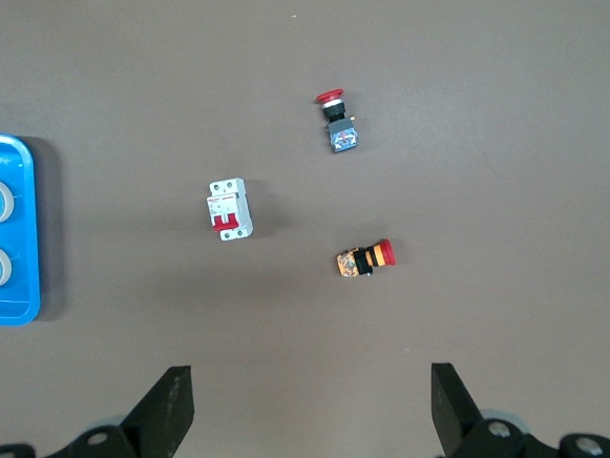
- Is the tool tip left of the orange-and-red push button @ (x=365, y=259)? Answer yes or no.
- Yes
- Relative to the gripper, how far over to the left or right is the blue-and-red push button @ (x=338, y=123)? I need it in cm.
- 1.5 centimetres to the right
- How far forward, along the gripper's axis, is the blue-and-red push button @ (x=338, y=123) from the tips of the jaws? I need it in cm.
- Roughly 38.3 centimetres
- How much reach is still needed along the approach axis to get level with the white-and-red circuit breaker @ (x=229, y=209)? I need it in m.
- Roughly 0.349 metres
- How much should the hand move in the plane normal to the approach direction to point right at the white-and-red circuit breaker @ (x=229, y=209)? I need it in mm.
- 121 millimetres to the left, 37 millimetres up
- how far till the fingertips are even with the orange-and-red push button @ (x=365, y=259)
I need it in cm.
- Roughly 39.0 centimetres
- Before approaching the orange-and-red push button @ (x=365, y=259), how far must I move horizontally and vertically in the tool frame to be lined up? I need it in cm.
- 5.2 centimetres to the right, 3.6 centimetres down
